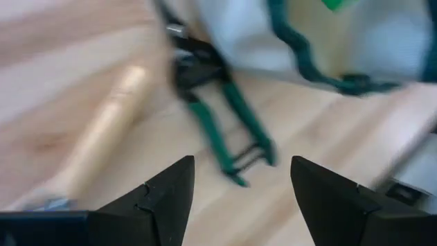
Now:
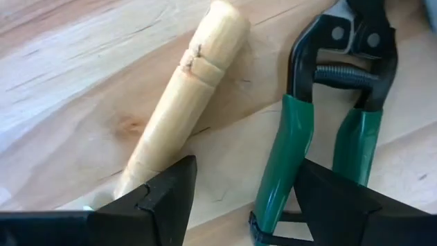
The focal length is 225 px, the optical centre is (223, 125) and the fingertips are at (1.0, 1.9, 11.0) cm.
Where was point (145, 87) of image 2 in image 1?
[64, 113]
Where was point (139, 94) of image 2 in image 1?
[58, 118]
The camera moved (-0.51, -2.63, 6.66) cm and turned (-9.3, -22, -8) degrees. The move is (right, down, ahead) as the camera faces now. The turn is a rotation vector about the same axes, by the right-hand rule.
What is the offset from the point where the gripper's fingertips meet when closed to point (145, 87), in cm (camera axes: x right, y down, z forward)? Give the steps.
Match in image 1: (64, 113)
Lens distortion: small, but the point shifts too little to triangulate reliably
Estimated depth ≈ 9.3 cm
Right of the camera = (x − centre x) × depth / focal length = (145 − 223) × 9.3 / 225 = -3.2 cm
Down from the camera = (y − centre y) × depth / focal length = (87 − 125) × 9.3 / 225 = -1.6 cm
Offset = (right, down, depth) − fingertips = (-3.2, -1.6, 9.3) − (1.0, 1.9, 11.0) = (-4.2, -3.5, -1.7) cm
Between the fingers? no
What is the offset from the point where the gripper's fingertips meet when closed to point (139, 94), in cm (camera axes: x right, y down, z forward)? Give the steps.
Match in image 1: (58, 118)
Lens distortion: small
Without the rotation = (58, 118) rotated by (9.3, 22, 8) degrees = (168, 71)
Shift in x = 168 − 139 = 29 px
Pixels from centre = 168 − 223 = -55 px
Depth = (focal length × move right − pixels from centre × move ahead) / shift = (225 × (-0.51) − (-55) × 6.66) / 29 = (-114.75 − (-366.3)) / 29 = 251.55 / 29 = 8.7 cm
Right of the camera = (x − centre x) × depth / focal length = (139 − 223) × 8.7 / 225 = -3.2 cm
Down from the camera = (y − centre y) × depth / focal length = (94 − 125) × 8.7 / 225 = -1.2 cm
Offset = (right, down, depth) − fingertips = (-3.2, -1.2, 8.7) − (1.0, 1.9, 11.0) = (-4.2, -3.1, -2.3) cm
Between the fingers? no
